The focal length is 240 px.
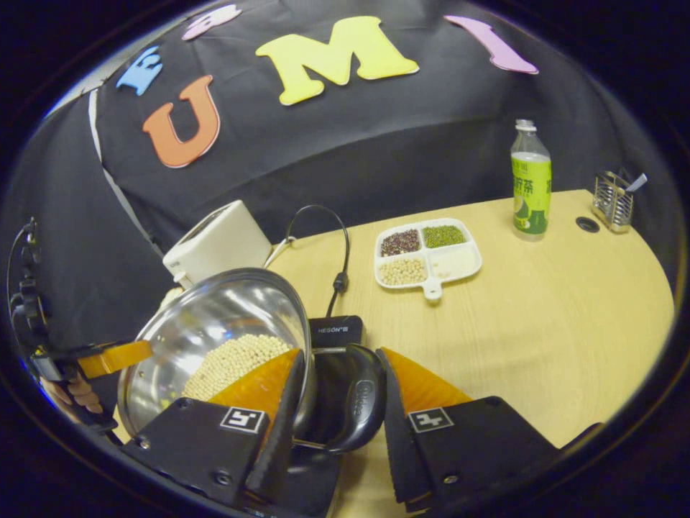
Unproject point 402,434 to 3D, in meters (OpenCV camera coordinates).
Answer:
(0.022, 0.073, 0.060)

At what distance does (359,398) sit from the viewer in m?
0.099

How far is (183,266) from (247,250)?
157 millimetres

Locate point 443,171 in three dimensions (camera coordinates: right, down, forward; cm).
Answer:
(24.6, -24.6, 50.1)

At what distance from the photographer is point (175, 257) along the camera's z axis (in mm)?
319

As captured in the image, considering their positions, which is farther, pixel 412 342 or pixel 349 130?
pixel 349 130

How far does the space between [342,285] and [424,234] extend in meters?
0.176

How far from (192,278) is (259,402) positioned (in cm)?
35.0

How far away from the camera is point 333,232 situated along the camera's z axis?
1.770 feet

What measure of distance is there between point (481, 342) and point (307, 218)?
50.5 cm

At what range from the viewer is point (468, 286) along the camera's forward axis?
276 millimetres

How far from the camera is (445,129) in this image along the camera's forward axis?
1.417 ft

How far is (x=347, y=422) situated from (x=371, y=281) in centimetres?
27.4

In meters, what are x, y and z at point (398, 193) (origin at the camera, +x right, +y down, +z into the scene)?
(0.135, -0.187, 0.552)

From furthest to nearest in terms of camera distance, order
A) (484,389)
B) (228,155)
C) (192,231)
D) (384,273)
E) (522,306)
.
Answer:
(228,155) > (192,231) > (384,273) > (522,306) > (484,389)

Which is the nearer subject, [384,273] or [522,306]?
[522,306]

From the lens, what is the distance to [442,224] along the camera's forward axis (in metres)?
0.393

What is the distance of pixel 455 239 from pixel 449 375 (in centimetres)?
24.0

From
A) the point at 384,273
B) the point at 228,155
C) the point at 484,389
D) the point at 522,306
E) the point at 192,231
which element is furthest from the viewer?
the point at 228,155

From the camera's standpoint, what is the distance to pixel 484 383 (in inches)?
6.54

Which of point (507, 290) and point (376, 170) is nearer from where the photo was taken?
point (507, 290)

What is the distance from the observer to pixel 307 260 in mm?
473

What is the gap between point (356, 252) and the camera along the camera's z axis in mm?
438
